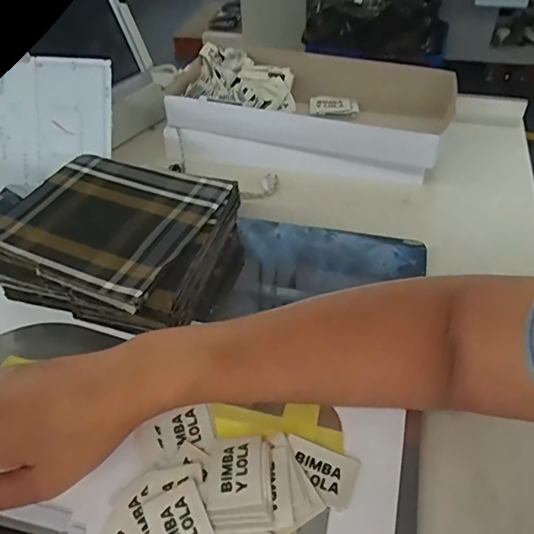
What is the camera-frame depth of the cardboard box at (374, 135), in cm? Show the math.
Opposite edges: (166, 98), (440, 142)
True span across the view ~ 33.1 cm
Span in the image = sqrt((440 - 166)**2 + (142 - 98)**2) = 278 px
Focal length ~ 500 px
Depth = focal length * true span / span in the image = 500 * 33.1 / 278 = 59.5 cm
